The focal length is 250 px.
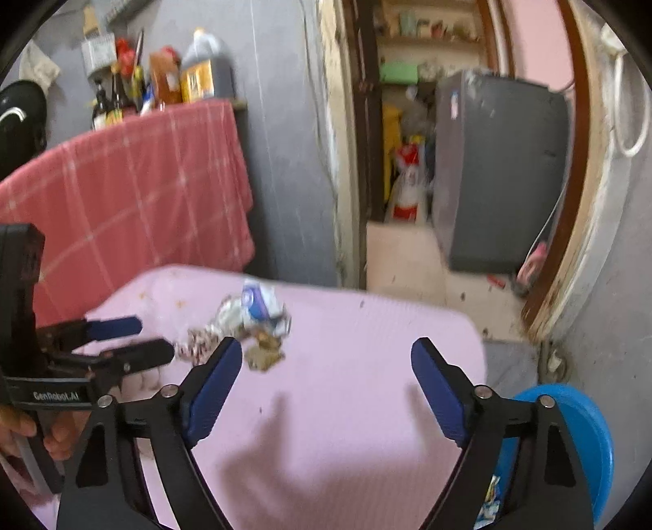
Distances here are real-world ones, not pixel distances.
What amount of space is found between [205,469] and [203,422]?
9.5 cm

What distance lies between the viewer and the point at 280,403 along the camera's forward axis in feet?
0.502

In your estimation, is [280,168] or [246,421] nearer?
[246,421]

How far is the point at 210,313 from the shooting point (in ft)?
0.790

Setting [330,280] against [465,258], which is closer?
[330,280]

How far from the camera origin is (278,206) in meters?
0.665

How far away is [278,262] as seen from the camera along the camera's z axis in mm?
787

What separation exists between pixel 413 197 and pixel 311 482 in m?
1.485

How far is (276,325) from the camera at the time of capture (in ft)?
0.714

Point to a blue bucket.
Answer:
[587,440]

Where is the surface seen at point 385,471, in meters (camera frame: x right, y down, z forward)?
(0.036, 0.114, 0.106)

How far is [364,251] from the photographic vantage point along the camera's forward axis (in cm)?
81.9

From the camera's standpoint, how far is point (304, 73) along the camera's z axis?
17.06 inches

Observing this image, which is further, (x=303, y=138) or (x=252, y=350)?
(x=303, y=138)

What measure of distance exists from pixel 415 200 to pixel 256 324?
1400mm

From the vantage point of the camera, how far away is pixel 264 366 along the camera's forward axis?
18.2 cm

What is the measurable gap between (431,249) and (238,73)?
44.30 inches

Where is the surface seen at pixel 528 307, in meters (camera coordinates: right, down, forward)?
(0.775, 0.133, 0.705)
